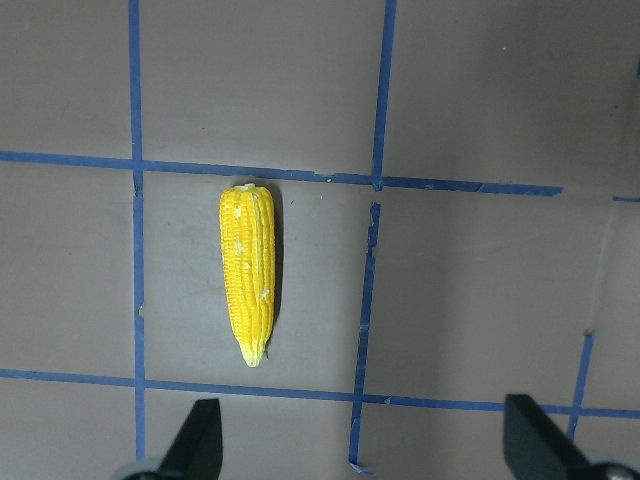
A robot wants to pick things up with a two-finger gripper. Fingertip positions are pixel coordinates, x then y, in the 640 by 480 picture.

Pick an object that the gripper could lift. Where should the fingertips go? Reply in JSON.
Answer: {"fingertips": [[217, 277], [285, 276]]}

